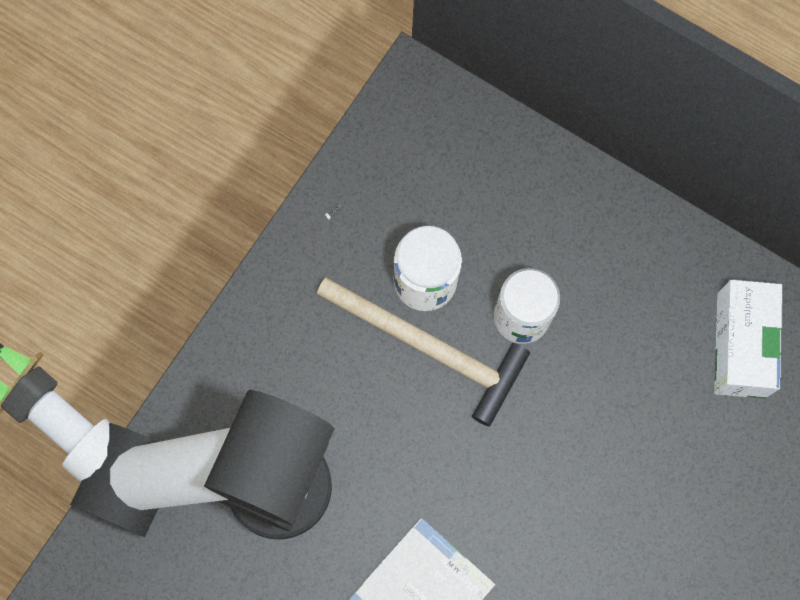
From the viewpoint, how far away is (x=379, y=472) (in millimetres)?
1748

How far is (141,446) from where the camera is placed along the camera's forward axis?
162.8 cm

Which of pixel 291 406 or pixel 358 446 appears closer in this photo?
pixel 291 406

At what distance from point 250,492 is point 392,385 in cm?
43.2

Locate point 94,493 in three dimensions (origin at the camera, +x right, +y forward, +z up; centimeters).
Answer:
(-36.5, 163.9, -23.1)

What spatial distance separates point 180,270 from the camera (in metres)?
2.619

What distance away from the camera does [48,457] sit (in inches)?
99.51

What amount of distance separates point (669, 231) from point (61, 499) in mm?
1274

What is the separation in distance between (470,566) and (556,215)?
0.479 m

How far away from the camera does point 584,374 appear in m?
1.784

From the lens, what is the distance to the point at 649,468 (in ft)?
5.757

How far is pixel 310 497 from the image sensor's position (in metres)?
1.704

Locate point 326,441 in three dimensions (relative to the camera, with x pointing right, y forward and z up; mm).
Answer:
(-77, 1431, -148)

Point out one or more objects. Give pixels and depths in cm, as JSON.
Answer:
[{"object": "jar", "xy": [426, 268], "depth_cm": 168.7}, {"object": "hammer", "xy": [437, 349], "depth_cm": 176.3}]

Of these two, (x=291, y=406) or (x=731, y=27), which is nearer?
(x=291, y=406)

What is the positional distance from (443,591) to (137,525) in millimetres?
384

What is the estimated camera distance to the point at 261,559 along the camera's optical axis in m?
1.719

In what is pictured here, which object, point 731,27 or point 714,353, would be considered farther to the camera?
point 731,27
